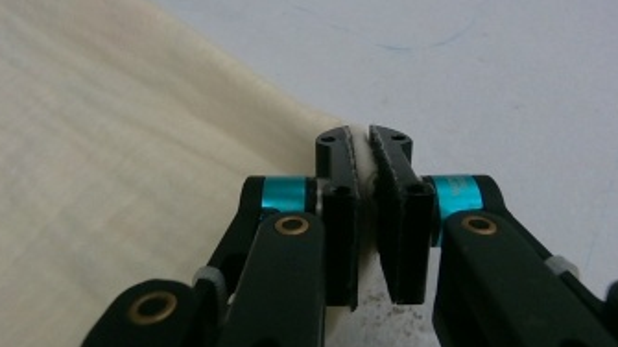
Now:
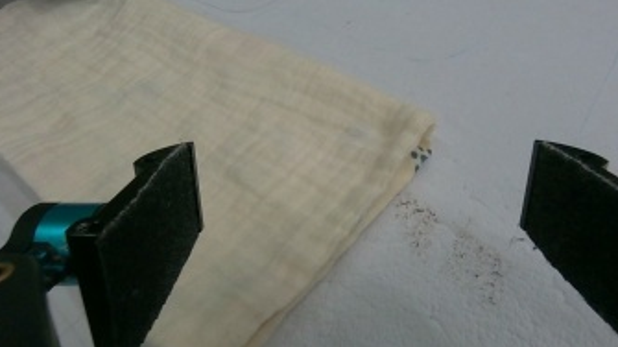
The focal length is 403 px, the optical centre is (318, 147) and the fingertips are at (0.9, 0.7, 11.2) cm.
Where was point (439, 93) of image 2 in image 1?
[423, 102]
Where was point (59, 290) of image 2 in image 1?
out of view
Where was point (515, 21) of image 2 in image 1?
out of view
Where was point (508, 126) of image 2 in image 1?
[519, 159]
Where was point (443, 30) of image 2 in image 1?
[428, 3]
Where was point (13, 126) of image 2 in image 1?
out of view
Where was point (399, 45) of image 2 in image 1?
[367, 24]
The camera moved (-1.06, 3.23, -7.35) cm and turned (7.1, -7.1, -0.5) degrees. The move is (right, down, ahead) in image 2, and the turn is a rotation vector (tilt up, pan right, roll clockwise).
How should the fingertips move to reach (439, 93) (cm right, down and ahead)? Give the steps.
Same point in image 1: (423, 102)
Lens distortion: small
Corrected for the turn = (423, 102) rotated by (-7.1, 7.1, 0.5) degrees = (478, 153)
Shift in y = 153 - 93 = 60 px
Pixels from centre = 153 - 147 = 6 px
Depth = (focal length × move down - pixels from centre × move ahead) / shift = (403 × 3.23 - 6 × (-7.35)) / 60 = (1301.69 - (-44.1)) / 60 = 1345.79 / 60 = 22.4 cm
Right of the camera = (x - centre x) × depth / focal length = (439 - 318) × 22.4 / 403 = 6.7 cm
Down from the camera = (y - centre y) × depth / focal length = (93 - 147) × 22.4 / 403 = -3.0 cm
From the fingertips = (right, down, depth) - fingertips = (6.7, -3.0, 22.4) - (0.9, 0.7, 11.2) = (5.8, -3.7, 11.2) cm
If I closed now, would that point be between the fingertips? no
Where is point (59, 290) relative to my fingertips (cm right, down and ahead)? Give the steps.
Same point in image 1: out of view, so can't triangulate
Depth ≈ 15.0 cm
Right of the camera ≈ -9.8 cm
Down from the camera ≈ 5.4 cm
From the fingertips = (right, down, depth) - fingertips = (-9.8, 5.4, 15.0) - (0.9, 0.7, 11.2) = (-10.7, 4.7, 3.8) cm
If I closed now, would that point be between the fingertips? no
